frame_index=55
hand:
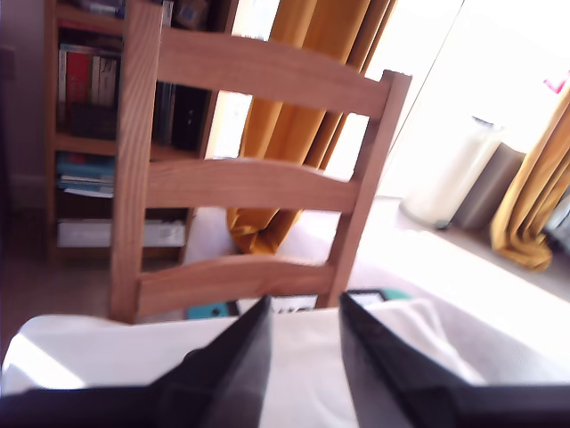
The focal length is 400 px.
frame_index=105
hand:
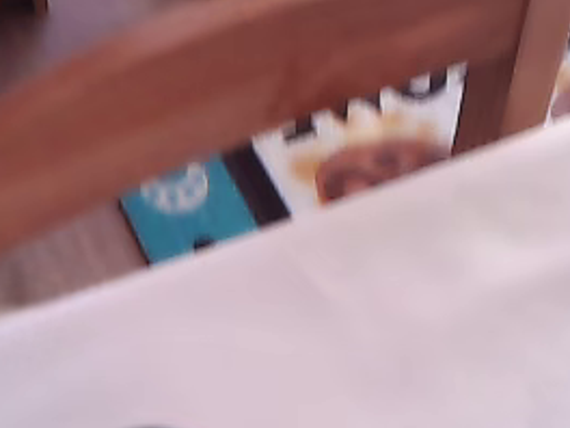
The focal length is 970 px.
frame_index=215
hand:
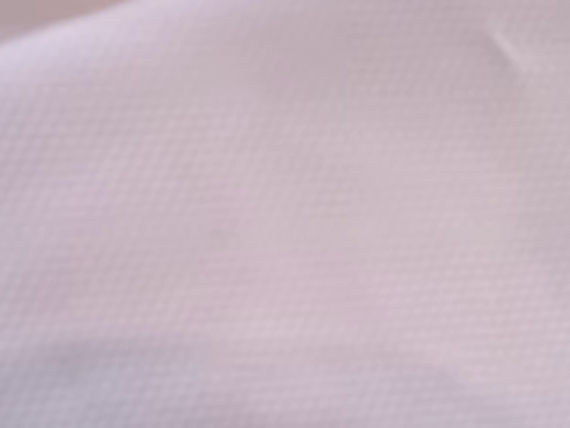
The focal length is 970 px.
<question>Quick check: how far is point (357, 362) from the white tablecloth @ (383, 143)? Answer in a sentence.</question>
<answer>I'd say 1.5 in.</answer>
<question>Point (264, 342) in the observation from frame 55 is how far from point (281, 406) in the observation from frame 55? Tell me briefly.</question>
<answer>Roughly 10.6 in.</answer>
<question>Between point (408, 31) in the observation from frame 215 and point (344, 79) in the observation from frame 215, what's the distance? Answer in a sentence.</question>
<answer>My estimate is 0.6 in.</answer>
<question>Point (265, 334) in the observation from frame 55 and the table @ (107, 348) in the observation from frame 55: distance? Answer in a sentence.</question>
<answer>It's about 11.3 in.</answer>
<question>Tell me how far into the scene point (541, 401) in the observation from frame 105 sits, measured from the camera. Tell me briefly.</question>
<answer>Roughly 11.3 in.</answer>
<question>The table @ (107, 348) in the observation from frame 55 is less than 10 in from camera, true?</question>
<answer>no</answer>
